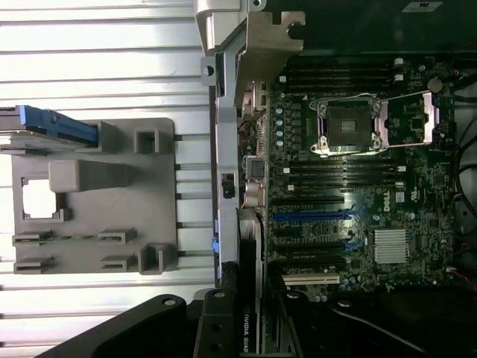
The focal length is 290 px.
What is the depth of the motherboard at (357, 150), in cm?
38.0
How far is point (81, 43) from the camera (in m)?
0.40
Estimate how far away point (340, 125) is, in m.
0.38
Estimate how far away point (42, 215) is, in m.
0.38
